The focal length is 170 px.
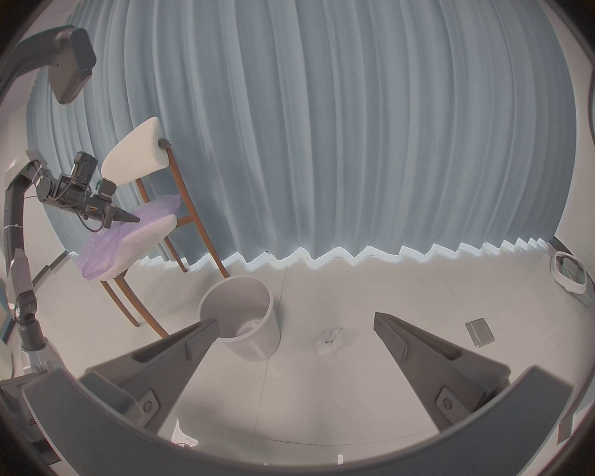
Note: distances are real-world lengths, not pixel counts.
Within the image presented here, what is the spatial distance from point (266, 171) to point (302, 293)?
21.75 inches

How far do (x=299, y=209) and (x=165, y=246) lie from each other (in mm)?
897

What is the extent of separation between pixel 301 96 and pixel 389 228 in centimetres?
70.3

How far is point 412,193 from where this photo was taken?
680 millimetres

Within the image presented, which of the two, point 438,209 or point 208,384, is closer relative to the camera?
point 208,384

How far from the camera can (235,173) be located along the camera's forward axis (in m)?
0.69

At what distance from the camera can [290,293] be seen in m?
0.74

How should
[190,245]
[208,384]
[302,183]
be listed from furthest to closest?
[190,245] > [302,183] > [208,384]

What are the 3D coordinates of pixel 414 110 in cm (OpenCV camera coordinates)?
(44.5, -48.3, 47.7)

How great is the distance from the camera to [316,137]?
61.6 centimetres

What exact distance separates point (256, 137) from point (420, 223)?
2.831 feet

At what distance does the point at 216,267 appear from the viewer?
3.110ft

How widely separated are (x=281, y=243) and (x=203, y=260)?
1.800ft

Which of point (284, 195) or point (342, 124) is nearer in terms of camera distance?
point (342, 124)

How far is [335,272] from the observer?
82.6cm

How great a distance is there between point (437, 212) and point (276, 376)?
98.8cm

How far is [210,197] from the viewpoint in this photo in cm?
74.5

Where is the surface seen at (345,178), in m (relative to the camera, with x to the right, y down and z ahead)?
(0.194, -0.239, 0.660)

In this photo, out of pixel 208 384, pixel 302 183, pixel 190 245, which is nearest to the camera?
pixel 208 384

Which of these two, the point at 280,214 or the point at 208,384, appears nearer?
the point at 208,384

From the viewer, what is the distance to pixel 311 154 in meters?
0.63

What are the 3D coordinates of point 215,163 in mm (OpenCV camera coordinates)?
(-347, -316, 647)

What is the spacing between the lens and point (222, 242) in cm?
83.9
